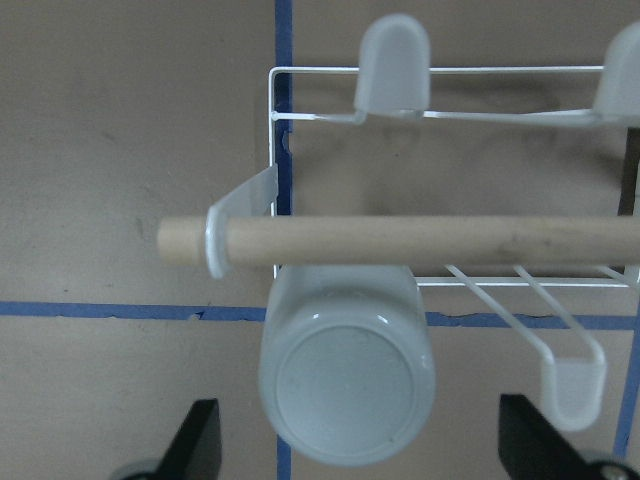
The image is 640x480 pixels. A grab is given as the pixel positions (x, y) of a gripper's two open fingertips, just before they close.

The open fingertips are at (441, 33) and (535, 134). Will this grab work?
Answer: No

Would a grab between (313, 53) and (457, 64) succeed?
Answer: Yes

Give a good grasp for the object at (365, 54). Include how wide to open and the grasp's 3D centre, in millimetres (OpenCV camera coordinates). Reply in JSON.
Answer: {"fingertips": [[336, 31], [431, 135]], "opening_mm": 46, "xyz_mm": [21, -51, 153]}

